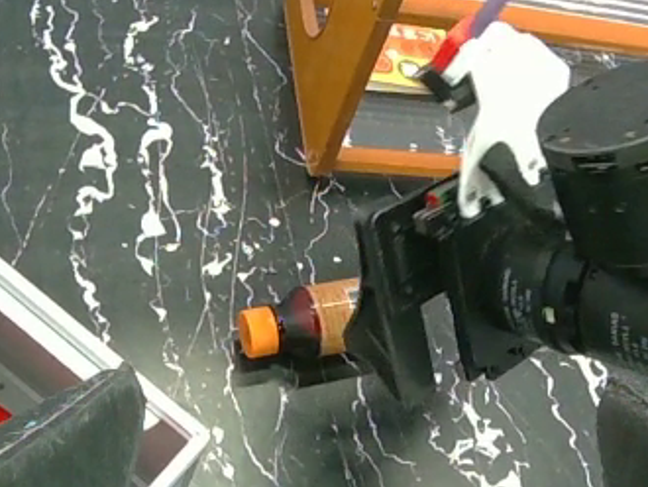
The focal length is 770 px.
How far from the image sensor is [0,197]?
1.583ft

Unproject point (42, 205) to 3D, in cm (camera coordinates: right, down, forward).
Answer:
(-17.2, -2.3, 48.7)

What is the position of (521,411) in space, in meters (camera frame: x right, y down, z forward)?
(0.130, 0.110, 0.493)

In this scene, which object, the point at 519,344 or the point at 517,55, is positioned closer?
the point at 517,55

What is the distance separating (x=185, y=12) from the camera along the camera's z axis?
0.607 metres

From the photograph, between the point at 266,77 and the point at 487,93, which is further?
the point at 266,77

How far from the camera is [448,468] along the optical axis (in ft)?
1.505

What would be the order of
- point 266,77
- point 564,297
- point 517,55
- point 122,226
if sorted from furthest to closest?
point 266,77, point 122,226, point 517,55, point 564,297

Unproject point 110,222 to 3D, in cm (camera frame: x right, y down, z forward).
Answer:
(-13.2, -1.2, 49.2)

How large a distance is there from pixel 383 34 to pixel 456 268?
164 mm

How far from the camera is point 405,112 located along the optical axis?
60.8 cm

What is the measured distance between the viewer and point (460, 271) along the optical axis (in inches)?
13.06

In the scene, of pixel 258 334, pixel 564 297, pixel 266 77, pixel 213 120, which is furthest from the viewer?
pixel 266 77

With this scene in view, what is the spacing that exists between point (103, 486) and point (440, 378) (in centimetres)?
38.1

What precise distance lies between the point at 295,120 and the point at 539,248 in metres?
0.297

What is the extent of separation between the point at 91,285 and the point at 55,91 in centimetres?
15.1

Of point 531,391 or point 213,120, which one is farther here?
point 213,120

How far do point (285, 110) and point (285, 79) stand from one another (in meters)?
0.032

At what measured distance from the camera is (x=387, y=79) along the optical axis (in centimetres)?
60.0

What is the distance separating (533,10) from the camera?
45.9cm

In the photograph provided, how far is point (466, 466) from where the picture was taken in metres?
0.462

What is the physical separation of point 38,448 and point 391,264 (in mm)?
237

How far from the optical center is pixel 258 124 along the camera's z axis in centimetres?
56.6
